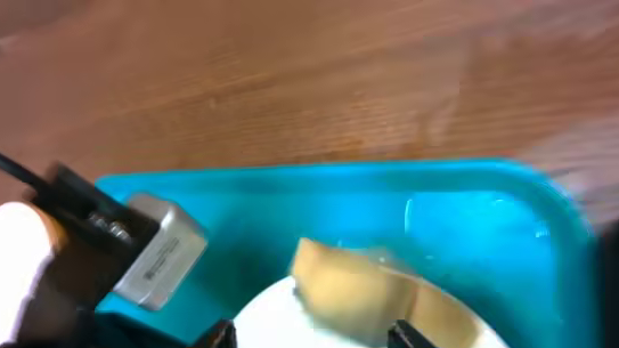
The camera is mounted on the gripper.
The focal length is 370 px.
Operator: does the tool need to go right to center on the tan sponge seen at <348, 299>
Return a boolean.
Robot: True
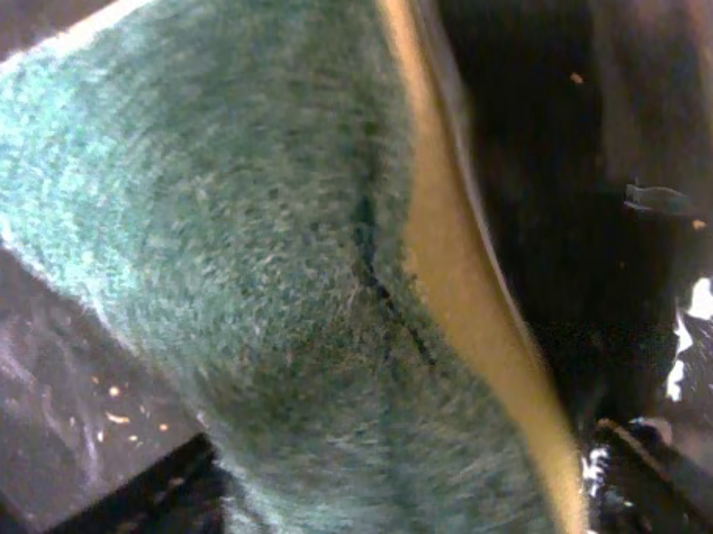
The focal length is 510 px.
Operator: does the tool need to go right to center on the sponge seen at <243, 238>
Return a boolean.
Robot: False
